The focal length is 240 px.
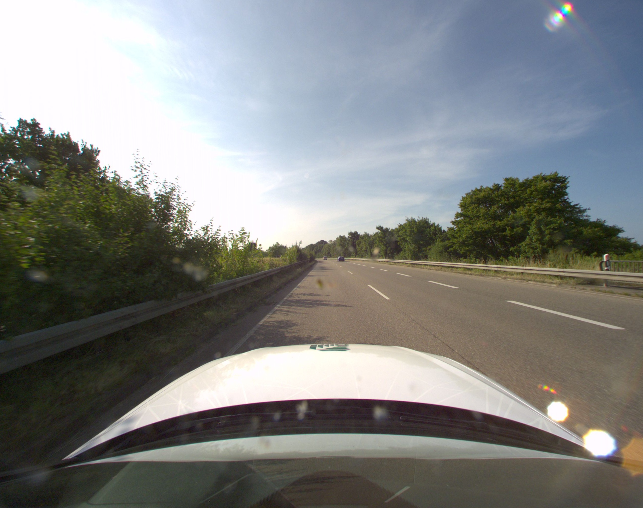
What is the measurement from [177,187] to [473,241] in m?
24.7

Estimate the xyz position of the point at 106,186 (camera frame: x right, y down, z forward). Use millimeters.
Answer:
(-3861, -1143, 4221)

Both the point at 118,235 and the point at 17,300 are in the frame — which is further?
the point at 118,235

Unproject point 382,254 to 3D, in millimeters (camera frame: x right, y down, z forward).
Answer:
(11733, 475, 49606)

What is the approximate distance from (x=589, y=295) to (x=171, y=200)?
13.0m

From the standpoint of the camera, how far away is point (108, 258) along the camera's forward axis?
10.0ft

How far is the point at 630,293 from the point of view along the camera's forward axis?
8191 millimetres

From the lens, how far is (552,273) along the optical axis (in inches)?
451

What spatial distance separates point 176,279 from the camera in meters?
4.50

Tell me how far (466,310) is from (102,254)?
7.68 m

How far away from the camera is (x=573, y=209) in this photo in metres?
22.4

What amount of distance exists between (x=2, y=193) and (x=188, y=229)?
24870mm

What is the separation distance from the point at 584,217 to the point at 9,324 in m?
36.6

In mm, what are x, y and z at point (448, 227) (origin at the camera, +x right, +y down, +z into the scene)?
(15199, -3063, 29739)

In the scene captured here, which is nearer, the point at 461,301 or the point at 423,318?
the point at 423,318

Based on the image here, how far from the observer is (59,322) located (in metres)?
2.68

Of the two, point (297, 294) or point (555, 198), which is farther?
point (555, 198)

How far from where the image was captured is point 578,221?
76.0 ft

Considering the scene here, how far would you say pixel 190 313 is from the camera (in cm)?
553

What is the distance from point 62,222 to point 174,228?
1.89m

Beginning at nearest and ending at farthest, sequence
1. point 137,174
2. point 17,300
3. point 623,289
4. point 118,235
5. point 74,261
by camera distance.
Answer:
point 17,300 < point 74,261 < point 118,235 < point 137,174 < point 623,289

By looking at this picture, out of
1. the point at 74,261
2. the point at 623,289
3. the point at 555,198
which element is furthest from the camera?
the point at 555,198

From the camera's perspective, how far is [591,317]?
5655 mm
